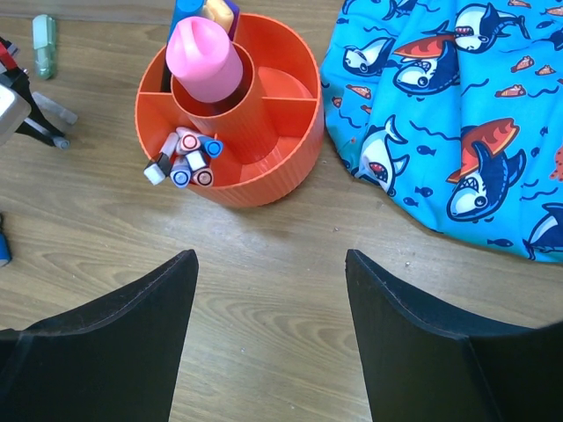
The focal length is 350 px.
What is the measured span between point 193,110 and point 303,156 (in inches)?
3.45

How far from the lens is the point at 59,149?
15.64 inches

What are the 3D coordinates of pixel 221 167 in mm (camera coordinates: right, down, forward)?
(-49, -35, 270)

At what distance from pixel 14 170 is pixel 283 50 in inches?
13.63

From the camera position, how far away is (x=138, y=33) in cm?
41.2

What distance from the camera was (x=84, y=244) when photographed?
1.202 ft

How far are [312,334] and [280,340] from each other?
30 millimetres

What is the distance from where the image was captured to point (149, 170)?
0.755 ft

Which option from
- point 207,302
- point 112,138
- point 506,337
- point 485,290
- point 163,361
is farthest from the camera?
point 112,138

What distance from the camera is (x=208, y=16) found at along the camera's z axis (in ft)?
0.774

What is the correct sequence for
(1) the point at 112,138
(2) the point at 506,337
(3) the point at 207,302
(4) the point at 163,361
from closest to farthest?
(2) the point at 506,337 → (4) the point at 163,361 → (3) the point at 207,302 → (1) the point at 112,138

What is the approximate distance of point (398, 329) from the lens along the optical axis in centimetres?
8.2

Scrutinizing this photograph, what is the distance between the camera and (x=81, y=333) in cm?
6.6

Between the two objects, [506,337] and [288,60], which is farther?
[288,60]

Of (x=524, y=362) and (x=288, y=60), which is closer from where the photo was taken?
(x=524, y=362)

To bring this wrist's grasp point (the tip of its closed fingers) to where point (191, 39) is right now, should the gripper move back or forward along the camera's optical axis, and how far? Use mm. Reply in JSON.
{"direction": "forward", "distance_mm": 50}

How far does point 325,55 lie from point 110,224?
29.0cm

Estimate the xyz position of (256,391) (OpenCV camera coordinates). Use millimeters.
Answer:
(-25, 160, 307)

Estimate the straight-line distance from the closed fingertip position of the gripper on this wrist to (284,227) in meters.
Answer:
0.184

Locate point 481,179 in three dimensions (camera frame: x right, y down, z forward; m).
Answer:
(0.153, -0.026, 0.265)

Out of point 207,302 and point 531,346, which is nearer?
point 531,346

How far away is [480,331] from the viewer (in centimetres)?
6.3

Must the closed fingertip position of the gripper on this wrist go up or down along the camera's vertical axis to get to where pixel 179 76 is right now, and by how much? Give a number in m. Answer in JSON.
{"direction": "up", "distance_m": 0.103}

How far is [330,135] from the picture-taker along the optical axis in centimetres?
32.3

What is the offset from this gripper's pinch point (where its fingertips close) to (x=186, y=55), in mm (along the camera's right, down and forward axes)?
(-51, -112, 52)

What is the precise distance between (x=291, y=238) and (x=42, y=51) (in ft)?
1.261

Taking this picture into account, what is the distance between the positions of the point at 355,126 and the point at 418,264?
0.136 metres
